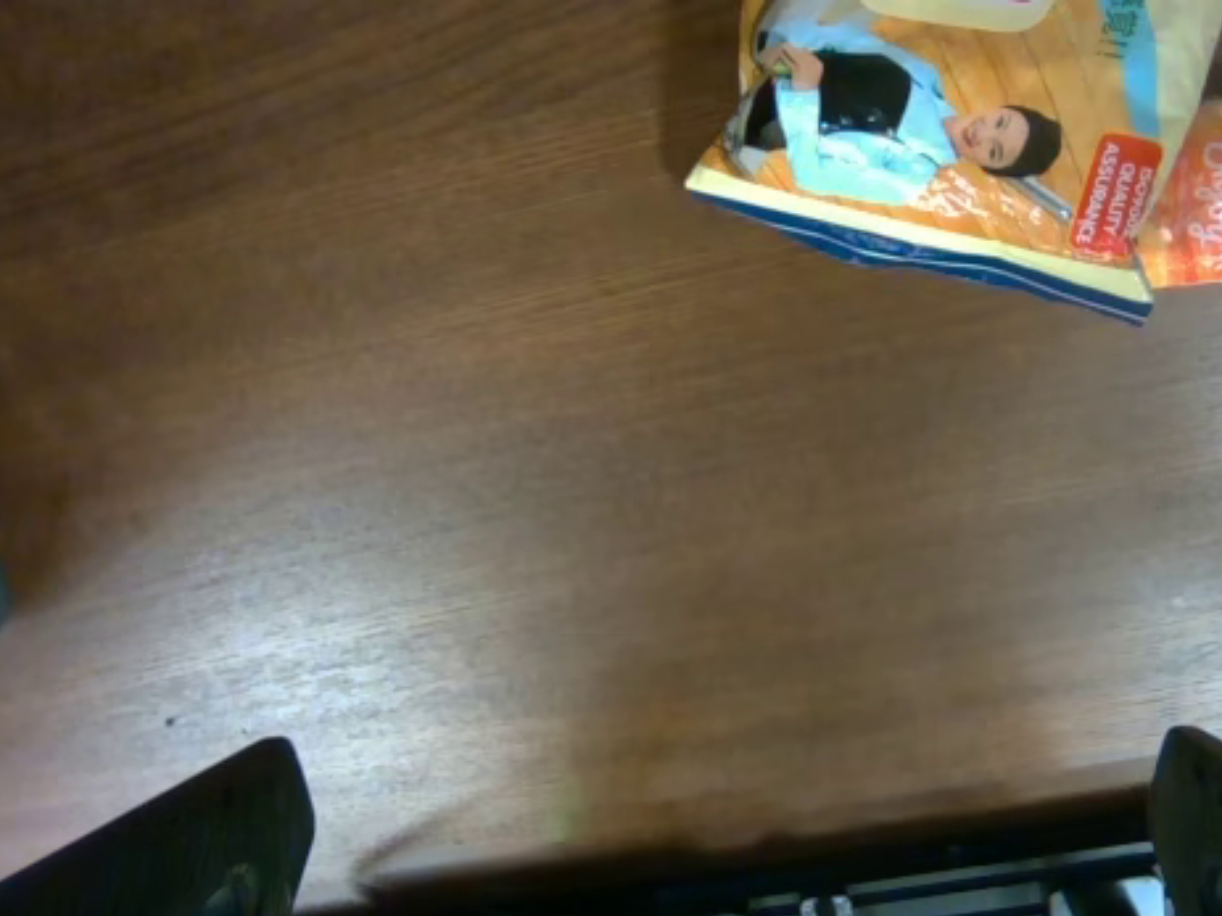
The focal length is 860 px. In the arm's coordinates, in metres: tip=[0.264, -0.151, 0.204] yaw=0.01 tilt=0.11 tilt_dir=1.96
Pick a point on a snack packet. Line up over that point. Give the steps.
Snack packet: at (954, 135)
Where the gripper would land: (759, 356)
Offset right in the picture ≈ 0.049 m
Offset up in the picture ≈ 0.071 m
Picture right, in the arm's axes = (cos(yaw), sin(yaw)) = (cos(0.01), sin(0.01)) = (1.000, 0.010)
Picture up, in the arm's axes = (-sin(yaw), cos(yaw)) = (-0.010, 1.000)
Move = offset right × picture right + offset up × picture up = 0.049 × (1.000, 0.010) + 0.071 × (-0.010, 1.000) = (0.048, 0.071) m
Target = tip + move = (0.264, -0.151) + (0.048, 0.071) = (0.312, -0.080) m
Length of the move = √(0.048² + 0.071²) = 0.086 m
Lined up before moving (within 0.02 m)? 0.086 ≥ 0.02, so no
